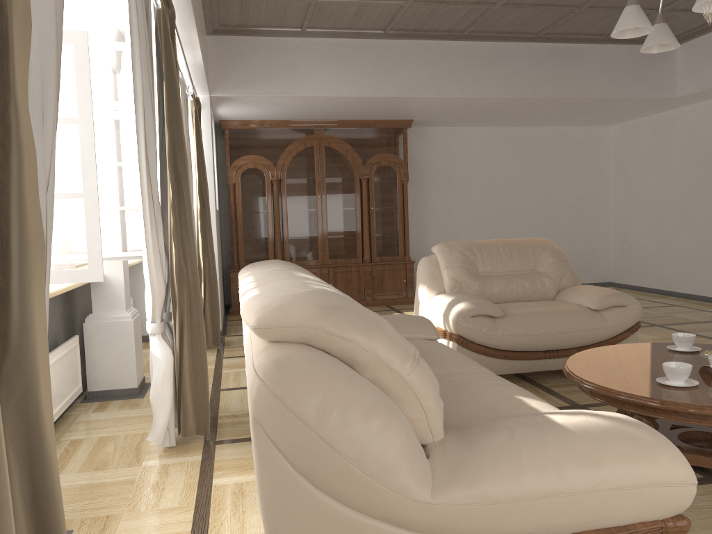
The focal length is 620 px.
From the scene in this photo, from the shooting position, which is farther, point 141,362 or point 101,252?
point 141,362

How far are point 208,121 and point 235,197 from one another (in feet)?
5.40

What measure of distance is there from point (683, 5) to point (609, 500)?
5.57m

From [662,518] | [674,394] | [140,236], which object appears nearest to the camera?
[662,518]

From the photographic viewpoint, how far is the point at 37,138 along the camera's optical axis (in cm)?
111

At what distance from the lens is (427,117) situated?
748 centimetres

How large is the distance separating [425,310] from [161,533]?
8.28ft

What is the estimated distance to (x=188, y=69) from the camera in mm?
4547

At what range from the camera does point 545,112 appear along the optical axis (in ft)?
24.4

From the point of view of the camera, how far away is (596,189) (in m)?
8.84

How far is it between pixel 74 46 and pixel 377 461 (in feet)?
6.10

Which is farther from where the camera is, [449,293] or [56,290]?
[449,293]

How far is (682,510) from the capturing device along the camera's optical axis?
1.43 meters

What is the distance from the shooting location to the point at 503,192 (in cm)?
857

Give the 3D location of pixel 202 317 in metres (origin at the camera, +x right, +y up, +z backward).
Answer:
(-0.76, -0.25, -3.04)

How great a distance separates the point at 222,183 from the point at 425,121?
2683mm

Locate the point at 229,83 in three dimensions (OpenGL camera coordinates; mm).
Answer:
(-1202, 1743, -5843)

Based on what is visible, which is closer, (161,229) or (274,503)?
(274,503)

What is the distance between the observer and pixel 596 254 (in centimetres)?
891

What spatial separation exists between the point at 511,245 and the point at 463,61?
259 cm

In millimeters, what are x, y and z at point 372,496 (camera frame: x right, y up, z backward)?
(34, -480, -1292)

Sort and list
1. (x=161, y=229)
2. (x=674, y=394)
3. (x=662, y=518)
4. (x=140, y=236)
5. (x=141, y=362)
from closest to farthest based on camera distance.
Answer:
1. (x=662, y=518)
2. (x=674, y=394)
3. (x=161, y=229)
4. (x=141, y=362)
5. (x=140, y=236)

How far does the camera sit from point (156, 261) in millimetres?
2795
